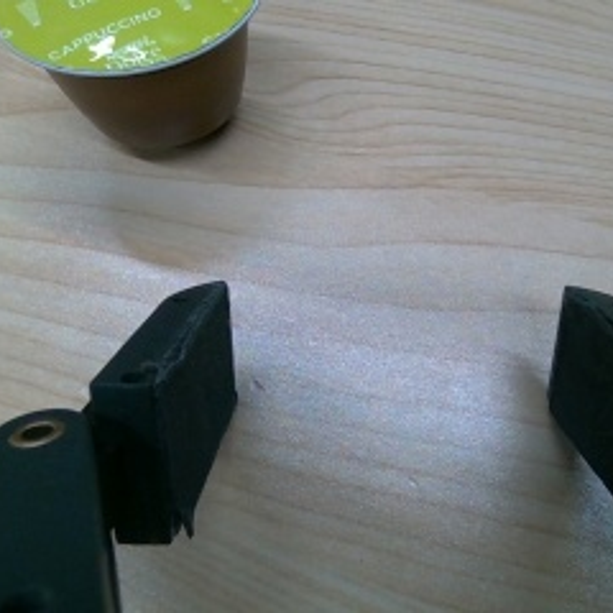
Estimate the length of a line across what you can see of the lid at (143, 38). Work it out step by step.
Real size ≈ 4.3 cm
Edges: (1, 38), (228, 38)
Apparent size = 228 - 1 = 227 px
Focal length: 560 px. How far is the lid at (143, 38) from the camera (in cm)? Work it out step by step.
Depth = focal length × real size / apparent size = 560 × 4.3 / 227 = 10.6 cm
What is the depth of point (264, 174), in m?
0.133
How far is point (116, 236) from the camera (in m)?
0.124
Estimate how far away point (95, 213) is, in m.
0.127
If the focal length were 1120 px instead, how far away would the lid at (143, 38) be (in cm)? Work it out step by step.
Depth = focal length × real size / apparent size = 1120 × 4.3 / 227 = 21.2 cm
